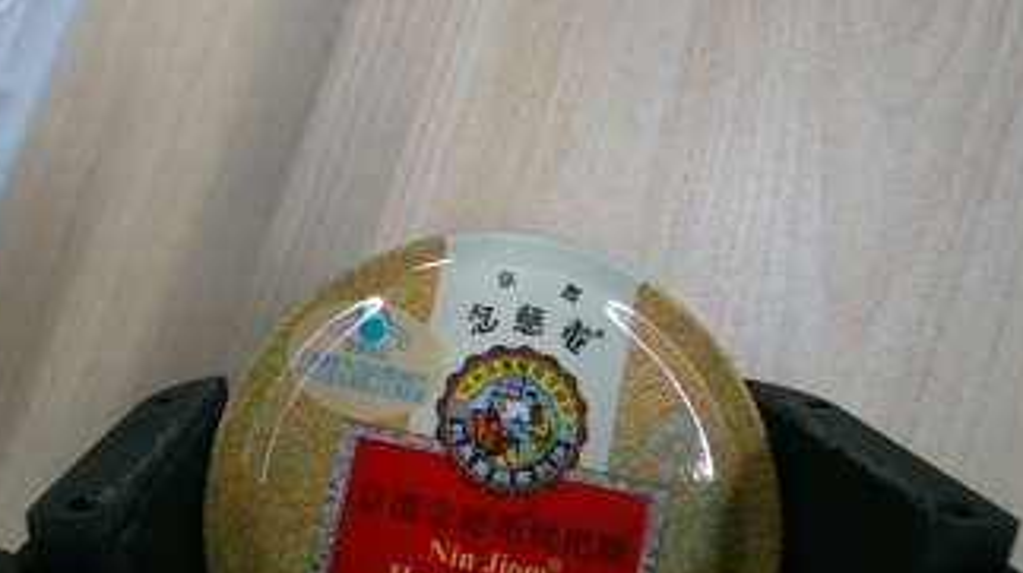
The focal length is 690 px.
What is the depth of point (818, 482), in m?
0.076
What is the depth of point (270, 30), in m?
0.117
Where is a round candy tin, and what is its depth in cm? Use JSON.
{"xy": [495, 523], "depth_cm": 7.2}
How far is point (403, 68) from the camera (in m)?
0.116
